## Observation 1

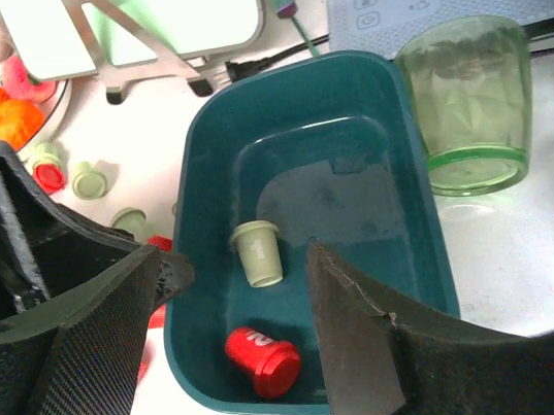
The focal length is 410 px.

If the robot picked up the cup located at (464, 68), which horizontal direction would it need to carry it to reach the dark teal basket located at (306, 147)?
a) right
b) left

b)

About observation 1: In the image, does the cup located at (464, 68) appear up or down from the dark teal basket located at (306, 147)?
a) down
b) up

b)

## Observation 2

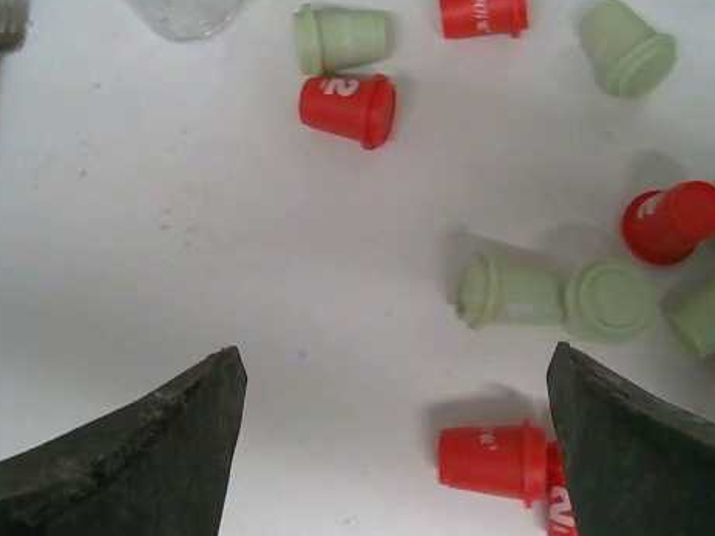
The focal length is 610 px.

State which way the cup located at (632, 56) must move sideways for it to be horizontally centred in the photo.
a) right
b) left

b)

